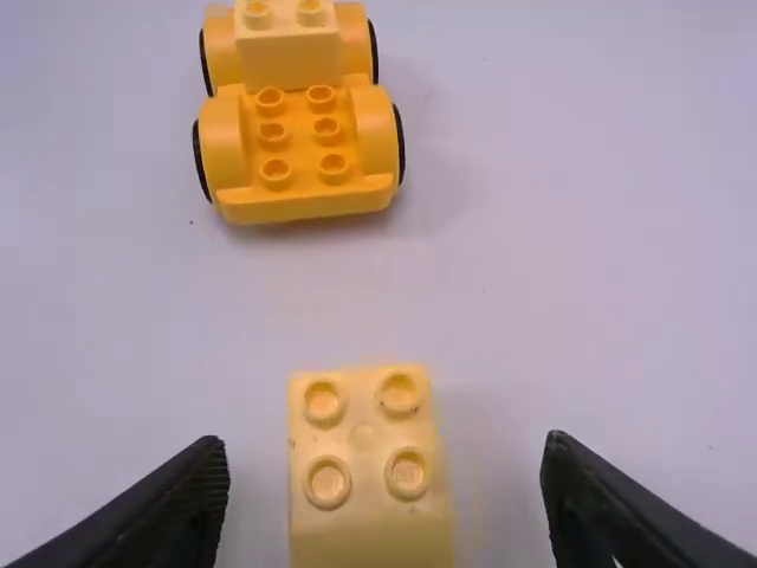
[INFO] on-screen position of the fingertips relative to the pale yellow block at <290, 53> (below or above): Below.
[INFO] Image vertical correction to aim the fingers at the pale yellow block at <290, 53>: Up.
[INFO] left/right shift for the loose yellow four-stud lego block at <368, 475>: Left: 0.3 cm.
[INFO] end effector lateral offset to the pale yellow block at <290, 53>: Left: 2.9 cm.
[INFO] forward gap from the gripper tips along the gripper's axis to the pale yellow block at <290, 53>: 9.0 cm.
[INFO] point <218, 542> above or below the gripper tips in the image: Below.
